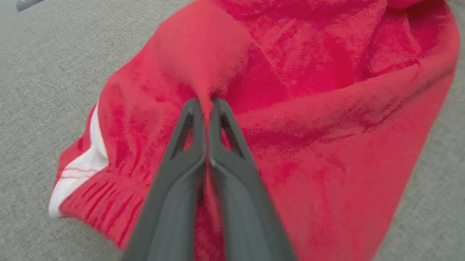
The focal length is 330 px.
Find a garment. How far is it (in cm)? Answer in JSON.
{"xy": [324, 50], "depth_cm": 17.8}
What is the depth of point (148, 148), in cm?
12.0
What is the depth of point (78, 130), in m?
0.193
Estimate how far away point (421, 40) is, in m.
0.200
